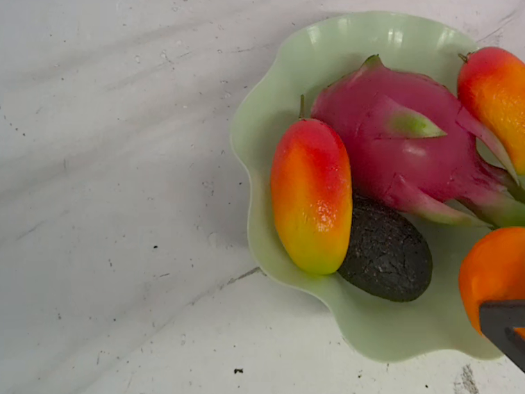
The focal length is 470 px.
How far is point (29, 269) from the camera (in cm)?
28.4
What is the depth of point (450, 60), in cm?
34.6
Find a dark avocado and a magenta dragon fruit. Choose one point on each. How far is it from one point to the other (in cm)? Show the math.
Dark avocado: pixel (384, 252), depth ~ 28.3 cm
Magenta dragon fruit: pixel (391, 134), depth ~ 27.0 cm
Difference across the image ~ 6.5 cm
Depth difference = 28.3 - 27.0 = 1.3 cm
Distance = sqrt(difference across the image**2 + depth difference**2) = sqrt(6.5**2 + 1.3**2) = 6.6 cm
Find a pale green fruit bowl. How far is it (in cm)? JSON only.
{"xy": [391, 30], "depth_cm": 34.0}
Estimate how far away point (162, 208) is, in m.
0.314
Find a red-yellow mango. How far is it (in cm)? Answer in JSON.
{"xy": [311, 197], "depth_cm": 24.4}
